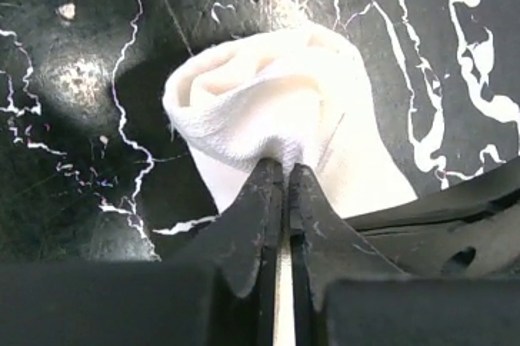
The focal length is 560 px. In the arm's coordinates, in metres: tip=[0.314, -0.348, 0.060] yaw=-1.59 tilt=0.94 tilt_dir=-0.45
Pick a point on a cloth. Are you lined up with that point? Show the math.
Cloth: at (285, 96)
Where the gripper would land if it went straight down: (290, 177)
Gap right in the image ≈ 0.006 m
Gap up in the image ≈ 0.021 m
Image right, in the arm's axes = (cos(yaw), sin(yaw)) = (cos(-1.59), sin(-1.59)) = (-0.019, -1.000)
Image up, in the arm's axes = (-sin(yaw), cos(yaw)) = (1.000, -0.019)
Move = gap right · image right + gap up · image up = 0.006 · (-0.019, -1.000) + 0.021 · (1.000, -0.019) = (0.021, -0.006) m
New position = tip + move = (0.314, -0.348) + (0.021, -0.006) = (0.335, -0.354) m
Distance to move = √(0.021² + (-0.006)²) = 0.022 m
Lined up (within 0.02 m)? 0.022 ≥ 0.02, so no
